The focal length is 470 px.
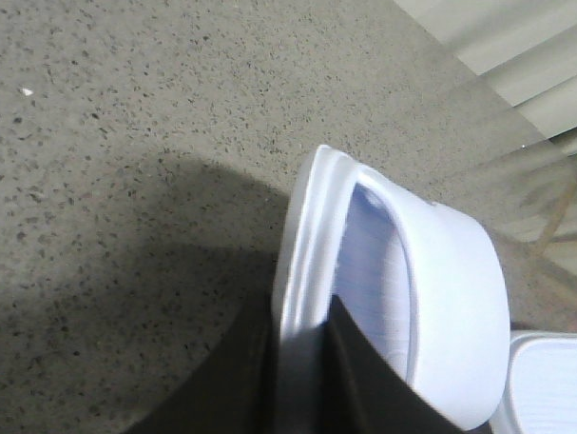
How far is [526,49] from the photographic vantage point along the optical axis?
0.583 metres

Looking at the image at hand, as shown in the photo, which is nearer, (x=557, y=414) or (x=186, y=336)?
(x=186, y=336)

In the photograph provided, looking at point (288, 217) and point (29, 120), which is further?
point (29, 120)

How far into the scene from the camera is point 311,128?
11.74 inches

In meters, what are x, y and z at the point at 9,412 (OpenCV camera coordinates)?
(-0.081, 0.057, 0.142)

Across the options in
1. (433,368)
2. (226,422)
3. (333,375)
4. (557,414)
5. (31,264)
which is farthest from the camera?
(557,414)

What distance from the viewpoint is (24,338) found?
0.492ft

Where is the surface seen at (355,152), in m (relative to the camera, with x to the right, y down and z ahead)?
(0.048, -0.046, 0.331)

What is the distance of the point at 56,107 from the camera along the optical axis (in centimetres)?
17.9

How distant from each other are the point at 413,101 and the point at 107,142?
0.322 m

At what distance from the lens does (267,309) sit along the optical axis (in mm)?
102

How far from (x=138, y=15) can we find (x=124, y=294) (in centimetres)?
13.2

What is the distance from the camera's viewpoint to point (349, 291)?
0.150m

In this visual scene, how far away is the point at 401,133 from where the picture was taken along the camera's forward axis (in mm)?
396

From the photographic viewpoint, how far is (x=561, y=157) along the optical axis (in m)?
0.860

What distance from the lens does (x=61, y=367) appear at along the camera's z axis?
15.5 cm

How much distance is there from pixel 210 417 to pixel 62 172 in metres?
0.136

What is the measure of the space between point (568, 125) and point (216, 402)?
0.898 m

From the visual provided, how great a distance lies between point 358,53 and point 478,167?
21.6cm

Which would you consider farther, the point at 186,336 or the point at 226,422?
the point at 186,336

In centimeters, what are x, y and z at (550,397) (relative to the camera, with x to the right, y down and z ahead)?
(17.1, 11.7, 31.2)

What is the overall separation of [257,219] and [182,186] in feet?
0.149

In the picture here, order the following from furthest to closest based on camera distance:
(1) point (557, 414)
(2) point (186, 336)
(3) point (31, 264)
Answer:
(1) point (557, 414), (2) point (186, 336), (3) point (31, 264)
